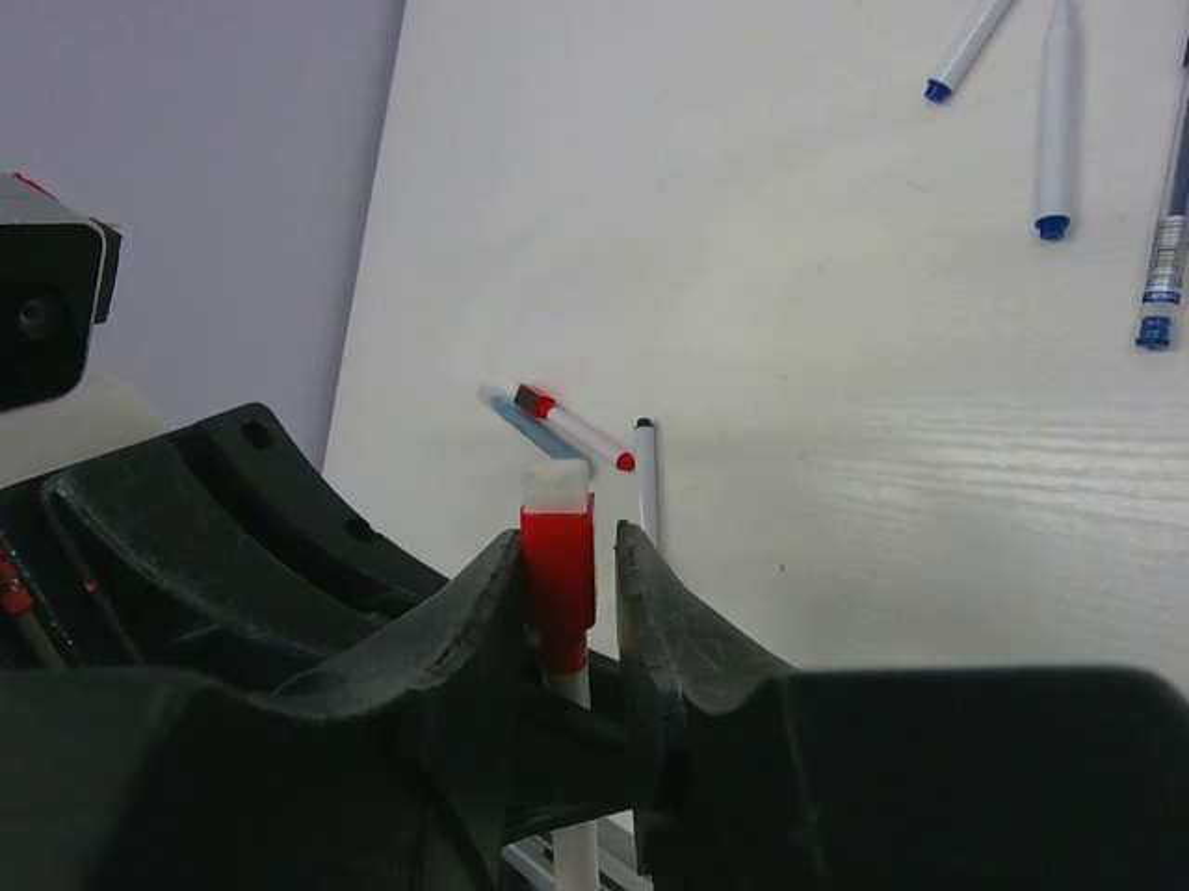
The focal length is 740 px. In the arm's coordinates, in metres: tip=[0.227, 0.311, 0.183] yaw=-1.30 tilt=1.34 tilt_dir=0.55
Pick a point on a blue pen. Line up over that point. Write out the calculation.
Blue pen: at (1154, 310)
Where the gripper would land: (938, 603)
Error right in the image ≈ 0.079 m
Error up in the image ≈ 0.074 m
Image right, in the arm's axes = (cos(yaw), sin(yaw)) = (cos(-1.30), sin(-1.30)) = (0.267, -0.964)
Image up, in the arm's axes = (-sin(yaw), cos(yaw)) = (0.964, 0.267)
Move = error right × image right + error up × image up = 0.079 × (0.267, -0.964) + 0.074 × (0.964, 0.267) = (0.092, -0.056) m
New position = tip + move = (0.227, 0.311) + (0.092, -0.056) = (0.319, 0.255) m
Distance to move = √(0.092² + (-0.056)²) = 0.108 m
Lined up already (within 0.02 m)? 0.108 ≥ 0.02, so no
